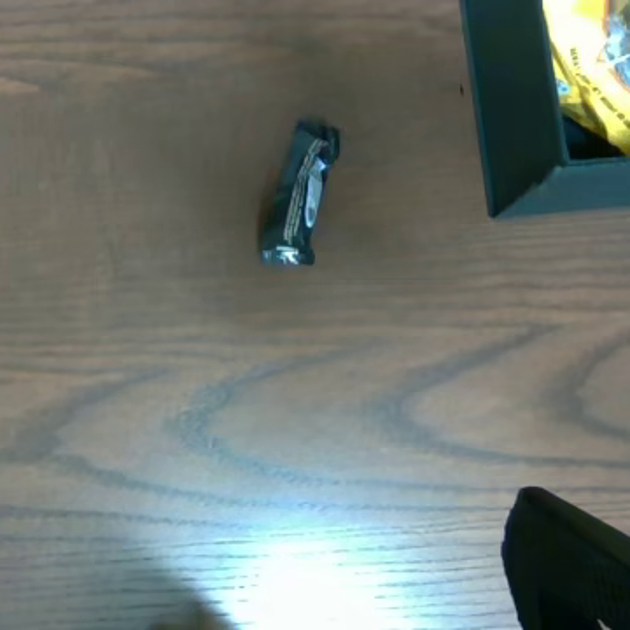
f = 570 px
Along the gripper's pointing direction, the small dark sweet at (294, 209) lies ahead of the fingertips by 0.232 m.
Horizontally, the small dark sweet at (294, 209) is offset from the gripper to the right.
